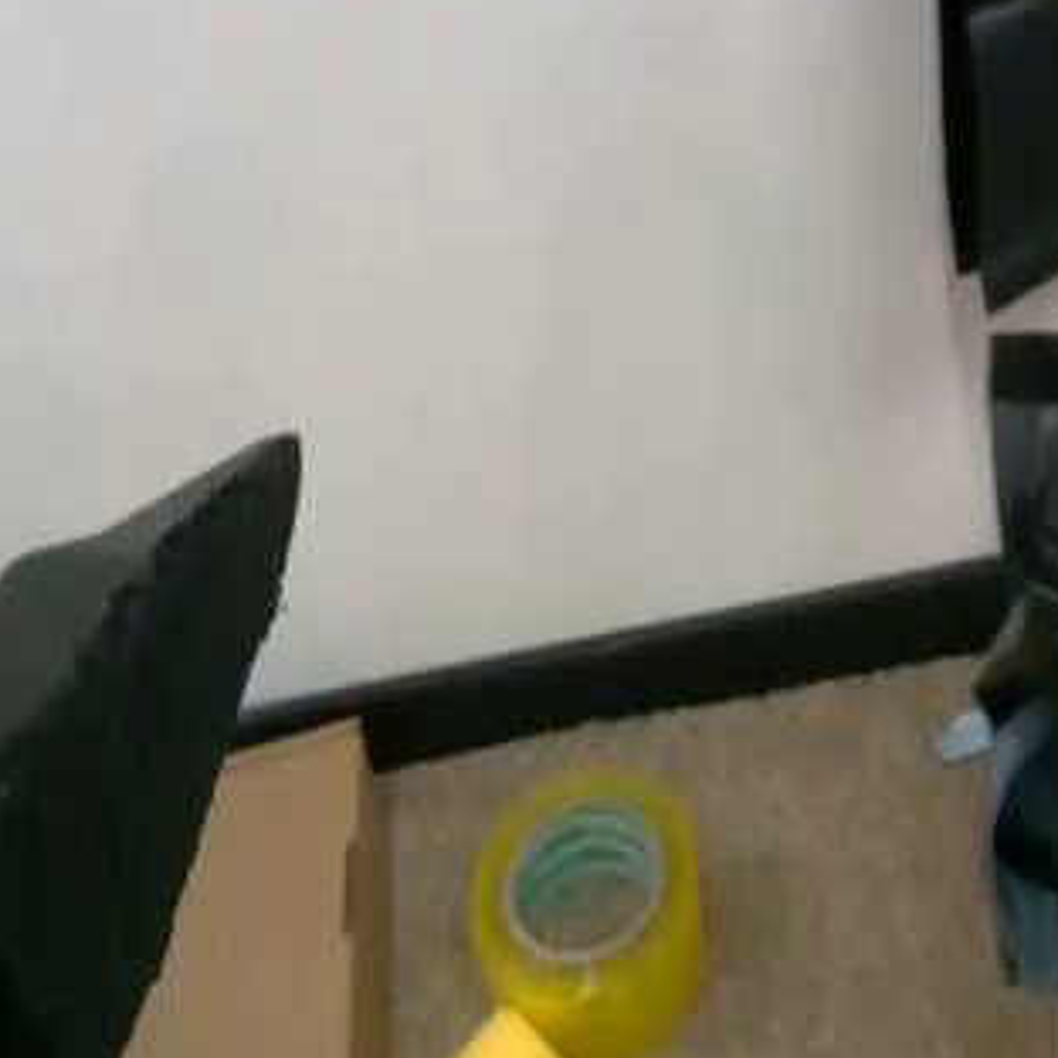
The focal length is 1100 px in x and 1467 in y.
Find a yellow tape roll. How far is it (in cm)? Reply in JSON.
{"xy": [588, 893], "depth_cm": 61.1}
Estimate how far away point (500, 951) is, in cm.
55.7
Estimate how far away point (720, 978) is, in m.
0.578
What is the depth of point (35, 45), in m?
0.523
